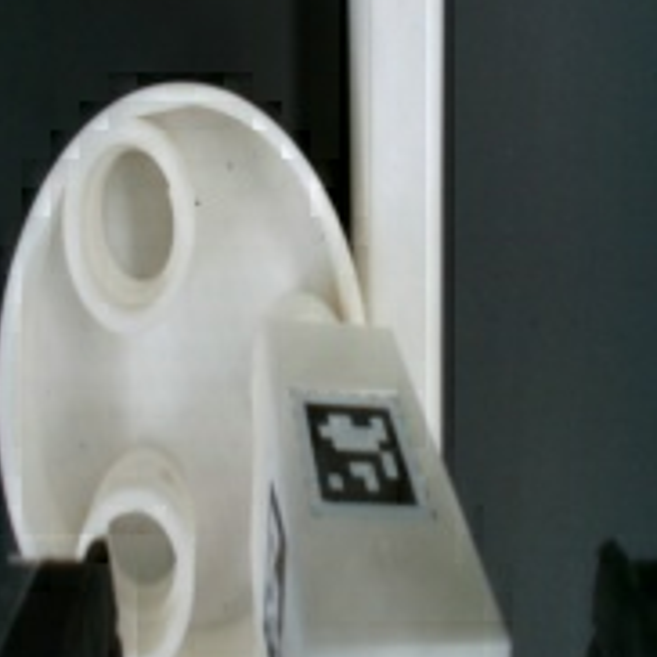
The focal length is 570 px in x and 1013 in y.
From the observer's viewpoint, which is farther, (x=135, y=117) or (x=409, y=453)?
(x=135, y=117)

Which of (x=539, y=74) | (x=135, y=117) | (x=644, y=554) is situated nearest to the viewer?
(x=135, y=117)

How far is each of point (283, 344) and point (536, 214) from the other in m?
0.105

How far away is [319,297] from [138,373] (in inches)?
2.34

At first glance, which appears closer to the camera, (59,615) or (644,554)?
(59,615)

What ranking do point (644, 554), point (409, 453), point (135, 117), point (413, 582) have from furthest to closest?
point (644, 554) → point (135, 117) → point (409, 453) → point (413, 582)

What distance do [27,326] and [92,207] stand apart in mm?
26

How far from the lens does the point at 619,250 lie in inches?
8.20

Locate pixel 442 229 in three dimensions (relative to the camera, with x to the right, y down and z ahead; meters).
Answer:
(0.039, -0.019, 0.196)

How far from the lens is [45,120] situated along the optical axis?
0.562 ft

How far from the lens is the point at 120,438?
0.183 meters

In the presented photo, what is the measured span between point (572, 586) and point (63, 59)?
206 mm

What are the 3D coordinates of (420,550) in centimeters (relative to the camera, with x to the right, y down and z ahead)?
(1.8, 2.4, 11.1)

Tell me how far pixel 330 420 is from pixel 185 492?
7.4 centimetres

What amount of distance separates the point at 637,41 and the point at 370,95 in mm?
107

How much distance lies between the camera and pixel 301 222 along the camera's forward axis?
180mm

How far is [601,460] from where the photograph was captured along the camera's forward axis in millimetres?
217

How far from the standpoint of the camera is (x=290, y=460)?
0.391ft

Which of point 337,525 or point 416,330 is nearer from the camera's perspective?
point 337,525

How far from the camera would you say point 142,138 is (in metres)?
0.152

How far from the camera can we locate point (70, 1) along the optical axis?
0.552 feet

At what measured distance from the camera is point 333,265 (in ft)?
0.578

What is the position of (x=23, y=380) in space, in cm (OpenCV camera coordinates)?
(-8.8, 0.8, 16.4)
